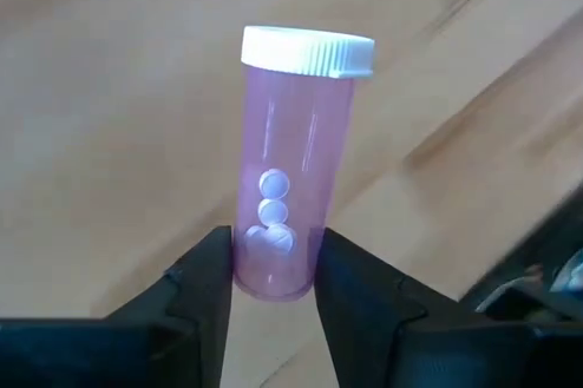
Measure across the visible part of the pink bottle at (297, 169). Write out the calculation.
Actual size ~ 6.4 cm
Edges: (287, 300), (309, 30)
Size in the image = sqrt((309 - 287)**2 + (300 - 30)**2) = 271 px
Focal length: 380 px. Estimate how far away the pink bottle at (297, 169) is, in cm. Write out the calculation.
Depth = focal length * actual size / size in the image = 380 * 6.4 / 271 = 9.0 cm
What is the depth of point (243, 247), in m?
0.096
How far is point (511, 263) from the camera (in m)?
0.206
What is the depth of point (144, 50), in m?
0.120
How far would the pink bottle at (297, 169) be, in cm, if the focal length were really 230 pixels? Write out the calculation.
Depth = focal length * actual size / size in the image = 230 * 6.4 / 271 = 5.4 cm
